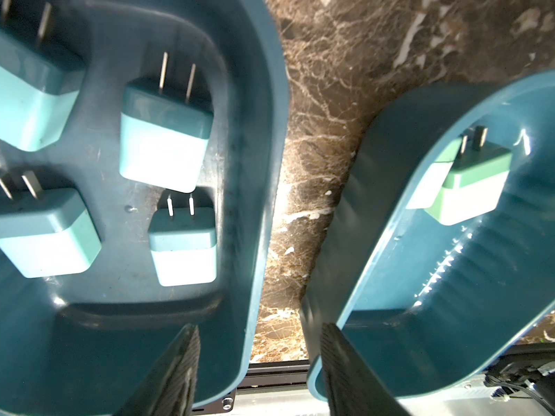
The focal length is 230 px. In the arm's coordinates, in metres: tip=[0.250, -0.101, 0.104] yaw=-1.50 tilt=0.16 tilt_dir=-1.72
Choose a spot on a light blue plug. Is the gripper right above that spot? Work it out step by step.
Light blue plug: at (8, 84)
Where the gripper would land: (250, 287)
Offset right in the image: about -0.093 m
Offset up in the image: about 0.085 m
Image right, in the arm's axes = (cos(yaw), sin(yaw)) = (cos(-1.50), sin(-1.50)) = (0.071, -0.997)
Image up, in the arm's axes = (-sin(yaw), cos(yaw)) = (0.997, 0.071)
Move = offset right * image right + offset up * image up = -0.093 * (0.071, -0.997) + 0.085 * (0.997, 0.071) = (0.078, 0.099) m
Target = tip + move = (0.250, -0.101) + (0.078, 0.099) = (0.328, -0.002) m
Distance to move = sqrt(0.078^2 + 0.099^2) = 0.126 m
Lined up (within 0.02 m)? 0.126 >= 0.02, so no
